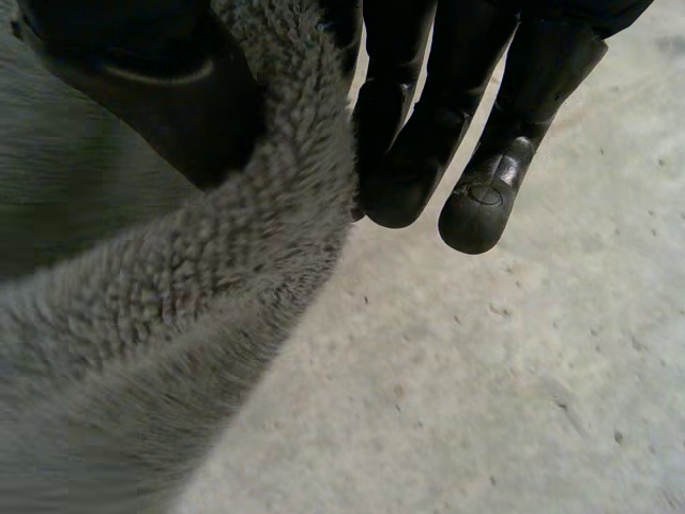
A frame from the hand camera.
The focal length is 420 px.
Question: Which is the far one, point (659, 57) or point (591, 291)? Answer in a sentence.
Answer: Of point (659, 57) and point (591, 291), the one with the larger depth is point (659, 57).

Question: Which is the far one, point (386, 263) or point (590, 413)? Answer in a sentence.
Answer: Of point (386, 263) and point (590, 413), the one with the larger depth is point (386, 263).

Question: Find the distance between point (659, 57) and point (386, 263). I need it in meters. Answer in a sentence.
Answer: Point (659, 57) and point (386, 263) sit about 0.544 m from each other.

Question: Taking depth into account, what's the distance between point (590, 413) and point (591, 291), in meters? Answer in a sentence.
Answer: Between point (590, 413) and point (591, 291), the distance is 0.152 m.

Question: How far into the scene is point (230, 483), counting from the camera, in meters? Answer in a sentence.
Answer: The camera depth at point (230, 483) is 0.532 m.

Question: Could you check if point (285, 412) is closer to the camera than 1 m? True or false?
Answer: True.

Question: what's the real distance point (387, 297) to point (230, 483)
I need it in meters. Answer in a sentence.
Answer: The Euclidean distance from point (387, 297) to point (230, 483) measures 0.314 m.

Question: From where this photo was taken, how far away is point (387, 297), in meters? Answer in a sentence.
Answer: Point (387, 297) appears at a camera distance of 0.585 m.

